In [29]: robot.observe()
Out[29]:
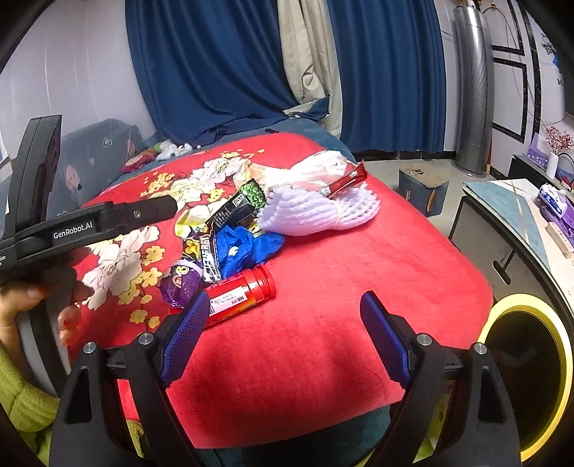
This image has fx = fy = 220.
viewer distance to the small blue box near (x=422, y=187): 1039 mm
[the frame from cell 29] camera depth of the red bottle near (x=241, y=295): 173 mm
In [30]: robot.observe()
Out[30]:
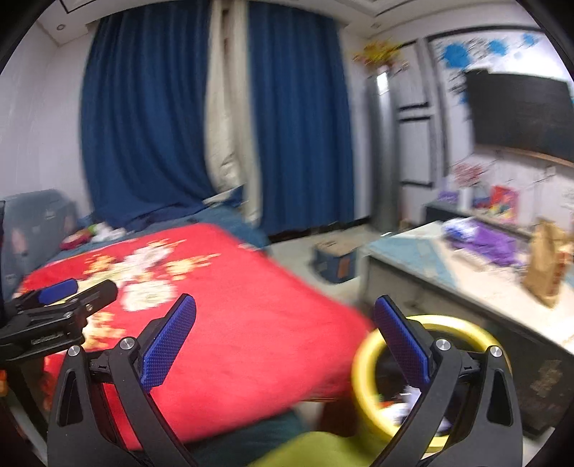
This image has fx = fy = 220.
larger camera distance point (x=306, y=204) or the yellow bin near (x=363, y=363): Point (x=306, y=204)
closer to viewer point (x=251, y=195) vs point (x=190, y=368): Point (x=190, y=368)
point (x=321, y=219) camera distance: 2309 mm
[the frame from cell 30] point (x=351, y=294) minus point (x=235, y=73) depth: -210 mm
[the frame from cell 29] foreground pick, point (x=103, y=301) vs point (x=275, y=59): Point (x=103, y=301)
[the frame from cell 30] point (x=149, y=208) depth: 1477 mm
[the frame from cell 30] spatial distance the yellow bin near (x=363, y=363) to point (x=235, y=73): 2097 mm
